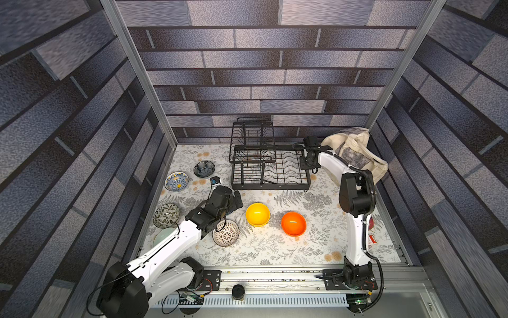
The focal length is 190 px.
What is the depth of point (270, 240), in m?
0.859
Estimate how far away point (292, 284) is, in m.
0.754
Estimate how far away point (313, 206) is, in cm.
96.5
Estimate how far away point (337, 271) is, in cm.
77.1
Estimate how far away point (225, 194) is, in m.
0.625
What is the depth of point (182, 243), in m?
0.497
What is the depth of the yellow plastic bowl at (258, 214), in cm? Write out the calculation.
Opposite edges: (245, 214), (270, 214)
Real size ~ 11.5 cm
Apparent size = 270 - 245 = 25 px
Depth = focal length * real size / apparent size = 190 * 11.5 / 25 = 87.4 cm
